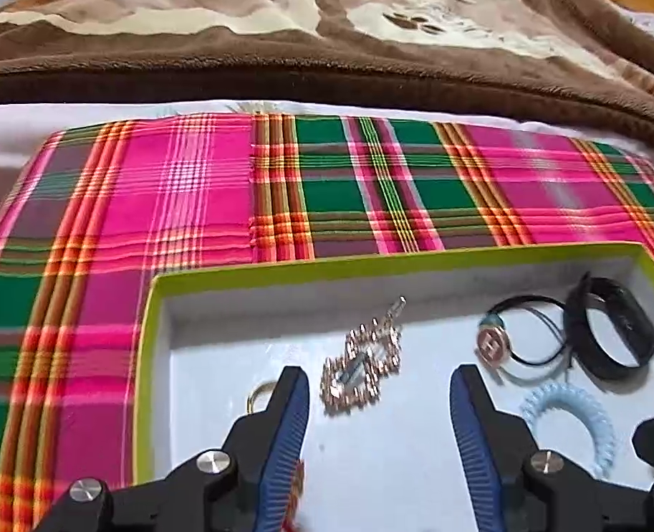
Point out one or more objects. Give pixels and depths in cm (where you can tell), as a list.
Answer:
- gold rhinestone hair clip (361,370): 18.9 cm
- brown blanket (313,15): 69.0 cm
- gold ring (257,392)
- plaid cloth (170,230): 24.2 cm
- round charm (491,345): 19.3 cm
- black wristband (610,327): 21.7 cm

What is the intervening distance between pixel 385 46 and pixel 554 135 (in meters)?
0.306

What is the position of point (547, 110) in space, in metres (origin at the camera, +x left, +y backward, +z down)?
(-0.263, -0.461, -0.190)

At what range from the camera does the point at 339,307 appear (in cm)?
20.5

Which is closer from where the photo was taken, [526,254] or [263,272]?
[263,272]

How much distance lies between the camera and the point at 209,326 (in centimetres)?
19.6

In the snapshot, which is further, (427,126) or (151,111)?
(151,111)

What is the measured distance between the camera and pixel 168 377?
17.9cm

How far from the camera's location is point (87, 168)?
0.893ft

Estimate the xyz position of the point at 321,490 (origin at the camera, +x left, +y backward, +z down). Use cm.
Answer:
(0.4, -15.4, 8.6)

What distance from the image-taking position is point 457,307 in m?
0.216

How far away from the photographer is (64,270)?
21.4 centimetres

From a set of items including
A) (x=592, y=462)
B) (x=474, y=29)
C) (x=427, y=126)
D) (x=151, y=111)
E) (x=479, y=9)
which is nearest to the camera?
(x=592, y=462)

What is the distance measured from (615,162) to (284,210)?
1.034 feet

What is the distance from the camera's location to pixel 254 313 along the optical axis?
19.9 cm

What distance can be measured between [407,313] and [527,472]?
0.466 feet

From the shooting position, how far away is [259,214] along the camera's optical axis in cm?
25.7

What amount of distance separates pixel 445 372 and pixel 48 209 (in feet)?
0.836
